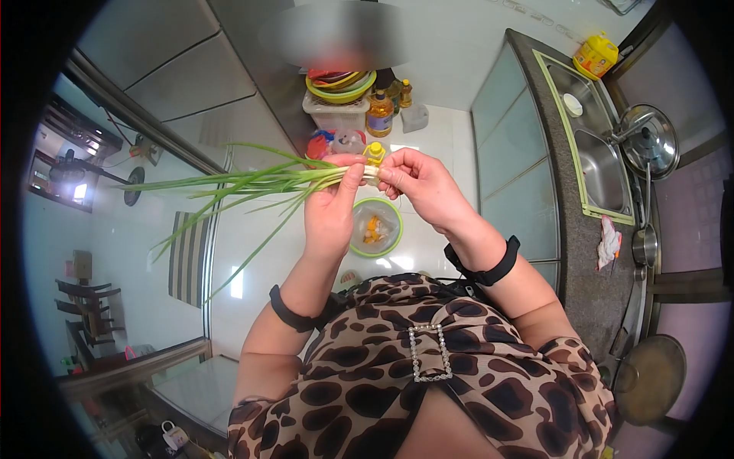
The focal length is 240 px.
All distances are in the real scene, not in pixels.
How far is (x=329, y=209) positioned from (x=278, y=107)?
3.226 feet

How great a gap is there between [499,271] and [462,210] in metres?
0.097

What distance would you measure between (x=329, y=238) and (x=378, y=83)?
1.090 meters

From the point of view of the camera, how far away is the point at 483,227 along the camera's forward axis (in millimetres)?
254

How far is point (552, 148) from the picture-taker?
0.565 metres

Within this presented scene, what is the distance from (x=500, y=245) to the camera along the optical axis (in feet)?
0.865

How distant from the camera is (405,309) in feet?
0.797

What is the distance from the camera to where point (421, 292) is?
0.377 meters

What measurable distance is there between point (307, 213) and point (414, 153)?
0.142 m

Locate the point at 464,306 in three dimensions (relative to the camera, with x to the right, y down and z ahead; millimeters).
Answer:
(88, 79, 234)

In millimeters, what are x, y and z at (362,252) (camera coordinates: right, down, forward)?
(-85, 86, 1006)

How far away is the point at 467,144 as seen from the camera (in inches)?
52.32

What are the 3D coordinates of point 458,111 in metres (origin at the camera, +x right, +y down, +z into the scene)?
(0.496, -0.789, 1.326)

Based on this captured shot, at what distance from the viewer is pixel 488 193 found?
1.099 m

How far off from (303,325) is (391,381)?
16.2 centimetres

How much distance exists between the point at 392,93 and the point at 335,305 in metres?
1.193

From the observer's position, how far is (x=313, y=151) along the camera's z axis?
3.928 ft

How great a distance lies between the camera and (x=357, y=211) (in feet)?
3.441
